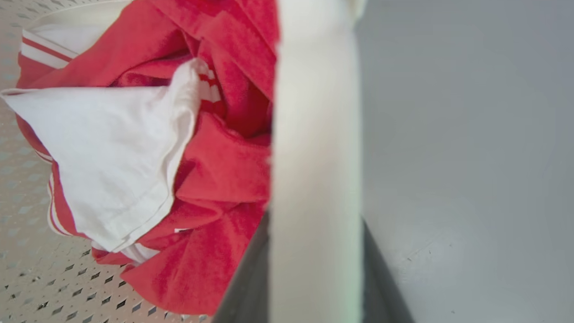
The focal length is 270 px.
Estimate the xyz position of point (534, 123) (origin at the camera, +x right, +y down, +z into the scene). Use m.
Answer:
(0.397, -0.061, 0.394)

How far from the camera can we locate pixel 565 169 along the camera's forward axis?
393 mm

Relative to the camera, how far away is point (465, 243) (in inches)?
17.56

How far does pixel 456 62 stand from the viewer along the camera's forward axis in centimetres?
40.9

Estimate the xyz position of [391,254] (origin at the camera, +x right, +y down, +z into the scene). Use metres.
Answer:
(0.193, 0.172, 0.485)

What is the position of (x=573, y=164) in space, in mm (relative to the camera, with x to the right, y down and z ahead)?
(464, 5, 389)

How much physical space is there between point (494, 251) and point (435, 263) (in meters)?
0.099

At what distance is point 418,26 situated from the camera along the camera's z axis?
41.3 centimetres

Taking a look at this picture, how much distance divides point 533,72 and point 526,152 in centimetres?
12.6

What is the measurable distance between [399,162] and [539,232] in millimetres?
267

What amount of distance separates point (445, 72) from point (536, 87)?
142 millimetres

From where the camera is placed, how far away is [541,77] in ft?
1.254

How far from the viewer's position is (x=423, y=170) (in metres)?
0.443

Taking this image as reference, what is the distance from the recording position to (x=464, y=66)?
40.7cm

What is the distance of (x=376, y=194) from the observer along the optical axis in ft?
1.552

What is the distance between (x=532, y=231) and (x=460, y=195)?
13.6cm

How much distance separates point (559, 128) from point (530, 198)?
0.398 feet

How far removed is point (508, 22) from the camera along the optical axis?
38.1cm
